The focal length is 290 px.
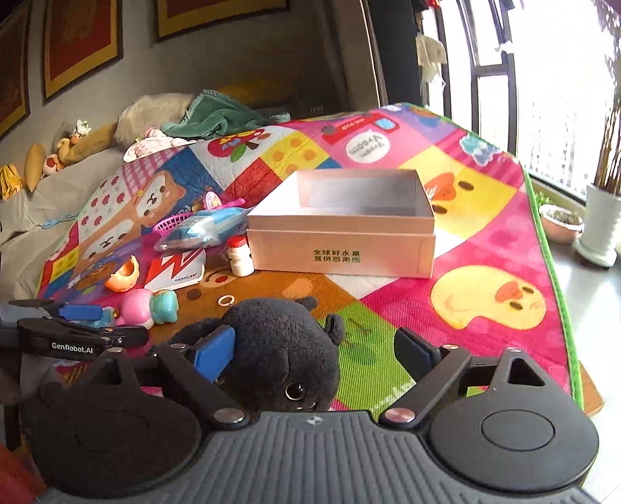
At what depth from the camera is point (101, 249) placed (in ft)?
1.685

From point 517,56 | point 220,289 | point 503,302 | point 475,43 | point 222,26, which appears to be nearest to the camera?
point 503,302

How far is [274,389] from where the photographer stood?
0.387 ft

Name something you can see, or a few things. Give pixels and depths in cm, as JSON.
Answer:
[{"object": "empty cardboard box", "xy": [342, 252], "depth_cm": 29.6}, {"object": "open cardboard box", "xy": [342, 233], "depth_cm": 28.4}, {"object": "black plush toy", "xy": [280, 349], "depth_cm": 12.1}, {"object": "patchwork play mat", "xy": [485, 240], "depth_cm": 34.2}]

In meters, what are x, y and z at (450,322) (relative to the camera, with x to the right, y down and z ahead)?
(0.119, 0.053, 0.228)

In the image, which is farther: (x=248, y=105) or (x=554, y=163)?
(x=554, y=163)

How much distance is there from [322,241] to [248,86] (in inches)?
39.60

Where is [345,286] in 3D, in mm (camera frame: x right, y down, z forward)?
(32, 25, 293)

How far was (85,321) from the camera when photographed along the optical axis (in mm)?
259

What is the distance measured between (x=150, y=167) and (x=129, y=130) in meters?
0.628

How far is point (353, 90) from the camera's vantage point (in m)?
0.768

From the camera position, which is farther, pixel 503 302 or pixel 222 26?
pixel 222 26

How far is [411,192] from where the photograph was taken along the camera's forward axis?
0.427 meters

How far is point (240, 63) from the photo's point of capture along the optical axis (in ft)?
3.511

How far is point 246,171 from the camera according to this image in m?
0.534

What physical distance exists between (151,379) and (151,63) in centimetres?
161.0

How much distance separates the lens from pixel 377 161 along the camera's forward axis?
49.6cm

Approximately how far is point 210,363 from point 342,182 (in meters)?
0.394
